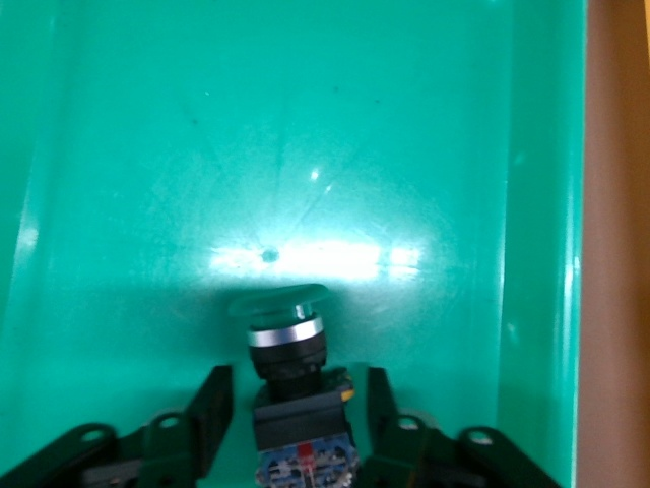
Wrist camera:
How far is the green-capped black push-button at 289,356 from the end effector fingertips in meters? No need to be exact. Digits only.
=> 0.03
Forward gap along the gripper's axis between gripper tips and the shallow green plastic tray at 122,153 in meters? No need to be exact. Digits only.
=> 0.02
Operator question: how far should I jog the arm left/right and up/down to center on the shallow green plastic tray at 122,153 in meters? No need to be exact.
=> 0.08 to the left; 0.10 up
